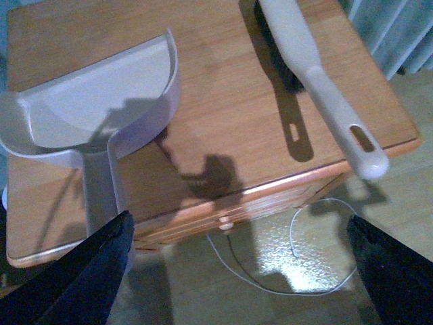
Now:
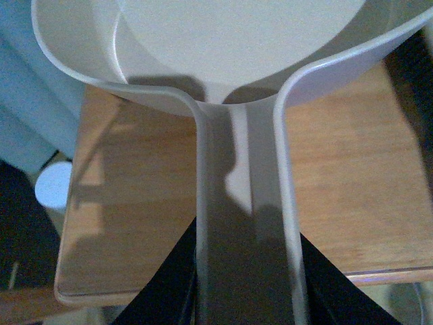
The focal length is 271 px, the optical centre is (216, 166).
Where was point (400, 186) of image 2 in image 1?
[260, 123]
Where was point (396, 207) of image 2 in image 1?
[258, 139]
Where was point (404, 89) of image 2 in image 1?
[262, 49]
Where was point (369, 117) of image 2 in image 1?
[236, 76]
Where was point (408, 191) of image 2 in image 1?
[266, 126]
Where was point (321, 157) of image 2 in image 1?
[201, 114]
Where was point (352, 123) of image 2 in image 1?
[223, 83]
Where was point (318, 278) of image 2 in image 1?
on the gripper
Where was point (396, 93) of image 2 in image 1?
[256, 53]
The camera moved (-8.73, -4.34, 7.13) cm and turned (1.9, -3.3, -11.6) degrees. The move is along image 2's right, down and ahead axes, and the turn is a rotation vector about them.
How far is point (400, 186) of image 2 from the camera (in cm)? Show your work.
In image 1: (260, 123)
Lens distortion: small
Corrected for the turn = (260, 123) rotated by (-1.9, 3.3, 11.6) degrees = (283, 143)
Parallax in x = 283 − 400 = -117 px
Pixels from centre = 283 − 216 = 67 px
Depth = (focal length × move right − pixels from centre × move ahead) ÷ parallax = (271 × (-8.73) − 67 × 7.13) ÷ (-117) = (-2365.83 − 477.71) ÷ (-117) = -2843.54 ÷ (-117) = 24.3 cm
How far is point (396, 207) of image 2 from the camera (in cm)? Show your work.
In image 1: (258, 139)
Lens distortion: small
Corrected for the turn = (258, 139) rotated by (-1.9, 3.3, 11.6) degrees = (278, 158)
Parallax in x = 278 − 396 = -118 px
Pixels from centre = 278 − 216 = 62 px
Depth = (focal length × move right − pixels from centre × move ahead) ÷ parallax = (271 × (-8.73) − 62 × 7.13) ÷ (-118) = (-2365.83 − 442.06) ÷ (-118) = -2807.89 ÷ (-118) = 23.8 cm
